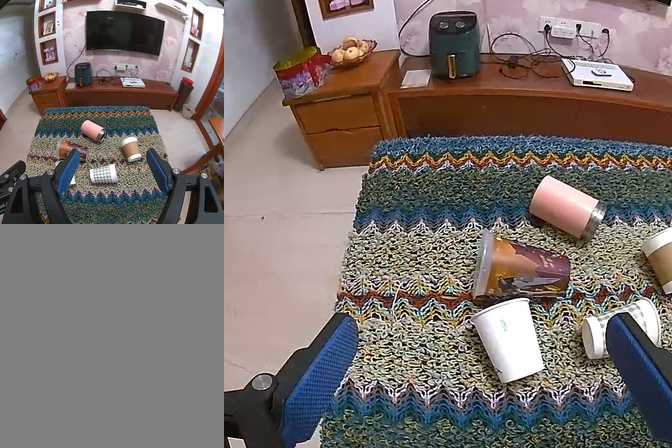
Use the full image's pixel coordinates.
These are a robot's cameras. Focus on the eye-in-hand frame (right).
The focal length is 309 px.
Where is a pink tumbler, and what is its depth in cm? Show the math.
Location: (566, 206)
Opposite edges: (535, 191), (598, 226)
Size in pixels = sqrt((598 - 535)**2 + (226 - 191)**2) = 72 px
Physical size ~ 10.3 cm
Distance = focal length * physical size / size in pixels = 309 * 10.3 / 72 = 44.2 cm
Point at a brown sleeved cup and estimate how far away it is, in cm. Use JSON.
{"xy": [669, 260], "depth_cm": 37.2}
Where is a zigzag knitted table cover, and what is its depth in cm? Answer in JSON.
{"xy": [478, 445], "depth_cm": 29.7}
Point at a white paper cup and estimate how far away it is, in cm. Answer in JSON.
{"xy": [509, 340], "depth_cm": 31.5}
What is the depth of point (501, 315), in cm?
32.3
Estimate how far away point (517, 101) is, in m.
1.278
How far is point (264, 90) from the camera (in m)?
1.961
